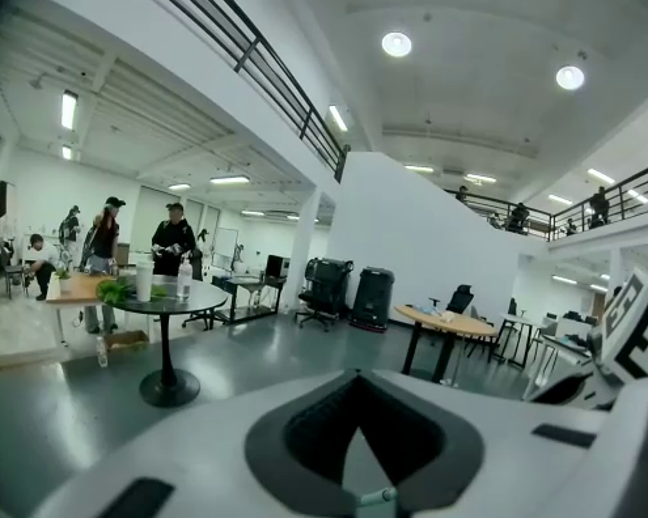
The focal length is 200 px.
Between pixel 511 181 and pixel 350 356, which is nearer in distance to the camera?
pixel 350 356

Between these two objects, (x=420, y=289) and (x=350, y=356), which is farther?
(x=420, y=289)

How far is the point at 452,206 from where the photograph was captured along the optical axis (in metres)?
3.16

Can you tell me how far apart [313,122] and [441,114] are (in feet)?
8.69

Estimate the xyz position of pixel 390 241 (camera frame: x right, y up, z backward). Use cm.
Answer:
(125.7, 35.0, -360.1)

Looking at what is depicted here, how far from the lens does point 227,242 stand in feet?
17.92

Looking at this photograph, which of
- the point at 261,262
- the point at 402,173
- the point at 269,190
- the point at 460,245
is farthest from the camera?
the point at 261,262

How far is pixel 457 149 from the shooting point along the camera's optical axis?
150.26 inches

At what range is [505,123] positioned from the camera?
2509 millimetres

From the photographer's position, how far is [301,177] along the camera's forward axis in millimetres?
3182

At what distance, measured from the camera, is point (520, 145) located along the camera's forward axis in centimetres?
269.3

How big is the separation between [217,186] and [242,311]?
136.09 inches

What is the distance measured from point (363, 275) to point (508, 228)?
3743 millimetres

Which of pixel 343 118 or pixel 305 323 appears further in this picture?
pixel 343 118

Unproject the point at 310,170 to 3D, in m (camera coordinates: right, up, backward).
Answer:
(-0.244, 1.455, -3.172)

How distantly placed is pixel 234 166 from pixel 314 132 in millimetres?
1629

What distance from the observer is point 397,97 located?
3.21 metres

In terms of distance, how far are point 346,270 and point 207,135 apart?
9.568ft

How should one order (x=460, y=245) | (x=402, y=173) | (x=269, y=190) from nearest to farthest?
(x=460, y=245), (x=402, y=173), (x=269, y=190)

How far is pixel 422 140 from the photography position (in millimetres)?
4042

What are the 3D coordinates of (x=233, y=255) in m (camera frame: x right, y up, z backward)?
(-2.467, 0.106, -5.330)

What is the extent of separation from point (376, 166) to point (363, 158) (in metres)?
0.36

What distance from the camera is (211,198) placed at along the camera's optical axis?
529.9 cm
